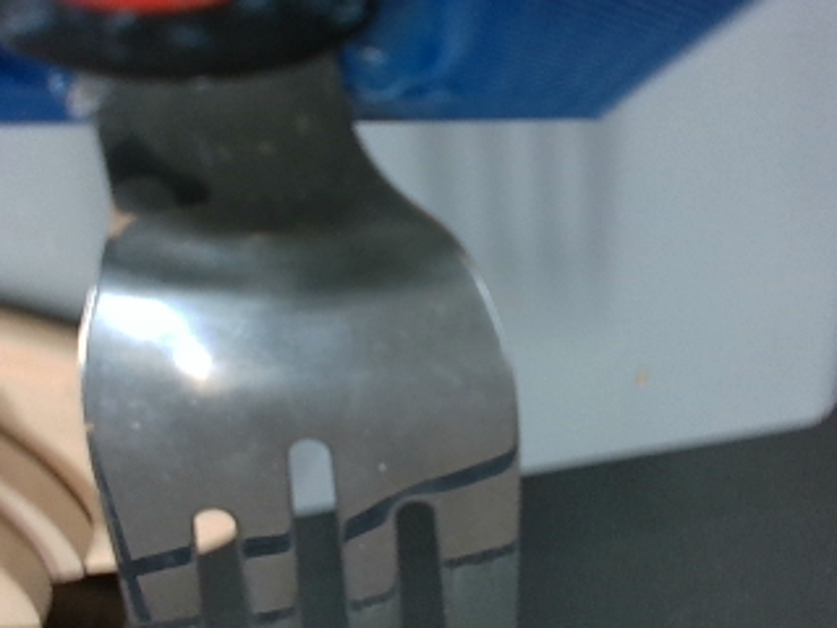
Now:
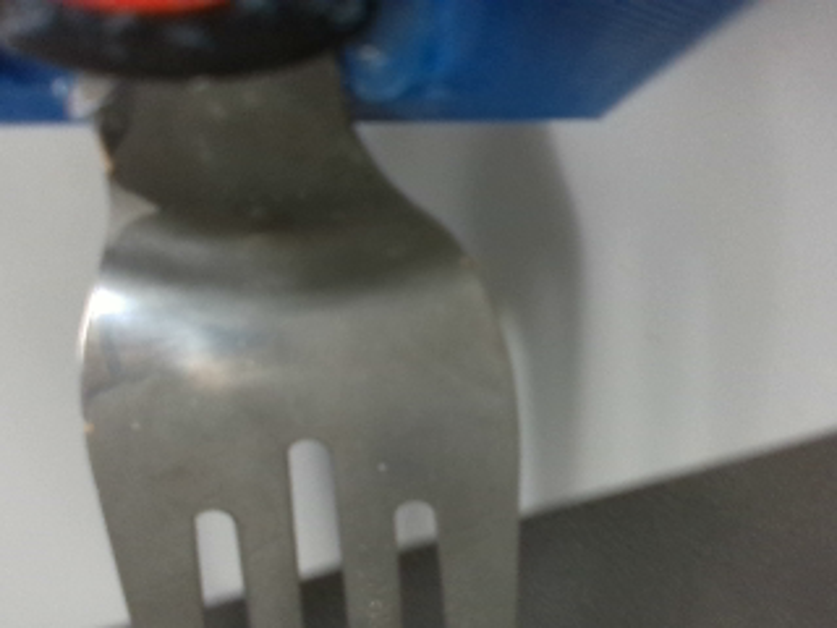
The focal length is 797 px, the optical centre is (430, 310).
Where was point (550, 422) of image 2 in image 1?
[662, 421]
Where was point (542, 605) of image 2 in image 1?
[572, 477]
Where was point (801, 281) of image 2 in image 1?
[799, 369]
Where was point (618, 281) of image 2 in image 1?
[713, 366]
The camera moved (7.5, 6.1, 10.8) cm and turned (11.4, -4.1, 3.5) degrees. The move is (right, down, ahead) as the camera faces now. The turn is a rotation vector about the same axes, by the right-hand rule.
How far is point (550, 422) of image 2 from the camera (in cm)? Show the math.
Same point in image 1: (662, 421)
Lens distortion: small
Corrected for the turn = (662, 421) rotated by (-11.4, 4.1, -3.5) degrees = (750, 577)
Shift in x = 750 − 550 = 200 px
Pixels from centre = 750 − 430 = 320 px
Depth = (focal length × move right − pixels from centre × move ahead) ÷ shift = (797 × 7.5 − 320 × 10.8) ÷ 200 = (5977.5 − 3456) ÷ 200 = 2521.5 ÷ 200 = 12.6 cm
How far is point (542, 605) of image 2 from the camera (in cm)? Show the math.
Same point in image 1: (572, 477)
Lens distortion: small
Corrected for the turn = (572, 477) rotated by (-11.4, 4.1, -3.5) degrees = (659, 645)
Shift in x = 659 − 542 = 117 px
Pixels from centre = 659 − 430 = 229 px
Depth = (focal length × move right − pixels from centre × move ahead) ÷ shift = (797 × 7.5 − 229 × 10.8) ÷ 117 = (5977.5 − 2473.2) ÷ 117 = 3504.3 ÷ 117 = 30.0 cm
